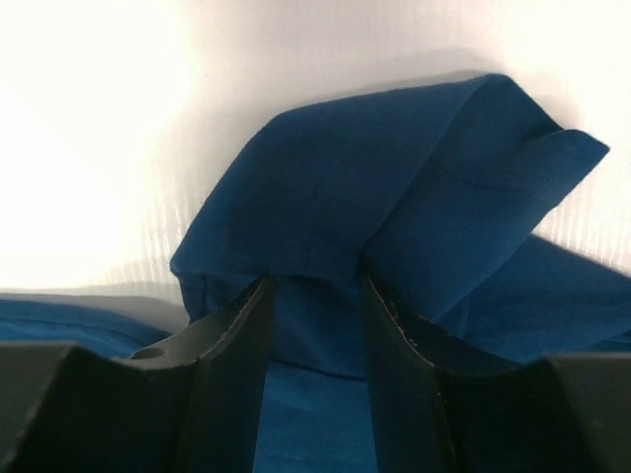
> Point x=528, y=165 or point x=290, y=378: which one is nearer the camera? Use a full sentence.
Between point x=528, y=165 and point x=290, y=378, the lens is nearest to point x=528, y=165.
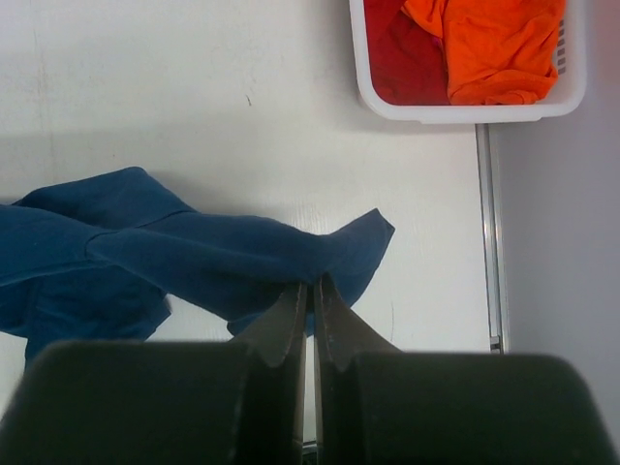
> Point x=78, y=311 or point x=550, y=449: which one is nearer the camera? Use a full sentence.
Between point x=78, y=311 and point x=550, y=449, the lens is nearest to point x=550, y=449.
